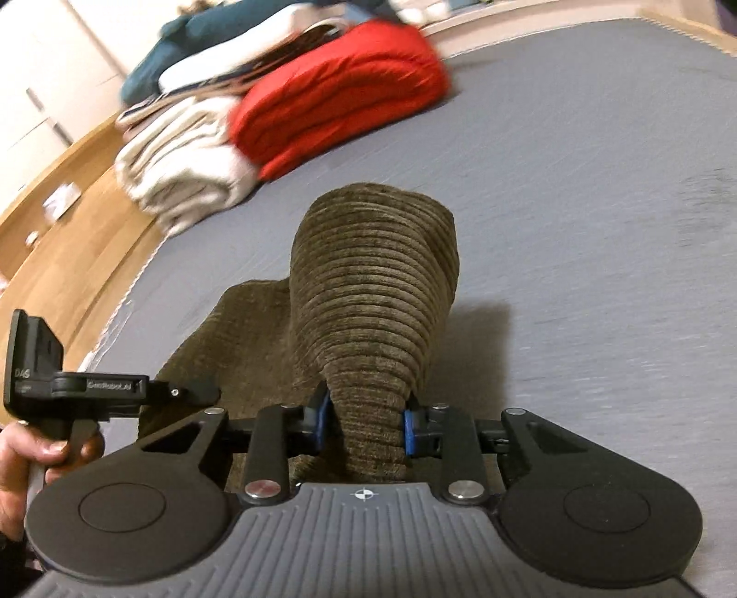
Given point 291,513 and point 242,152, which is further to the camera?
point 242,152

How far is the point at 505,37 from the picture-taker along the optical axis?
866 millimetres

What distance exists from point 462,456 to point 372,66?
799 millimetres

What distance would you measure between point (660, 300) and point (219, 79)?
110.6cm

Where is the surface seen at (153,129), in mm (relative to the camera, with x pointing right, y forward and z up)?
(-733, 874, 600)

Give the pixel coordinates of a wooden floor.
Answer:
(69,221)

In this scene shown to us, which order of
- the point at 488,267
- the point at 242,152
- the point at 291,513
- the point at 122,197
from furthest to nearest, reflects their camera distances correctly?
1. the point at 122,197
2. the point at 242,152
3. the point at 488,267
4. the point at 291,513

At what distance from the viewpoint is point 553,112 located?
48.2 centimetres

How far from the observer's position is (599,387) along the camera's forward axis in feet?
0.70

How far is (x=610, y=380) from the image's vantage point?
0.21m

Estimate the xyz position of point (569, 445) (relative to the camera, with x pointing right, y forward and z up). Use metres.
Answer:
(0.050, 0.070, -0.035)

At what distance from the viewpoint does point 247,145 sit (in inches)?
33.13

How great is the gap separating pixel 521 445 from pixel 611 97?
696 mm

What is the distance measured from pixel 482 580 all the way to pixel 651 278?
0.33 m

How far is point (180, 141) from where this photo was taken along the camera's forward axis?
0.89m

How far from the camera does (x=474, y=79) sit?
2.461 feet

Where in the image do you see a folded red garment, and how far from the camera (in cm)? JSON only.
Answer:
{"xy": [341, 92], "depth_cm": 69.0}

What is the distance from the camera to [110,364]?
0.80m

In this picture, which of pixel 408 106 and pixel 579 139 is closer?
pixel 579 139

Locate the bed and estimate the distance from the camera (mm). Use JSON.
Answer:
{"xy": [575, 207], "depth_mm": 336}
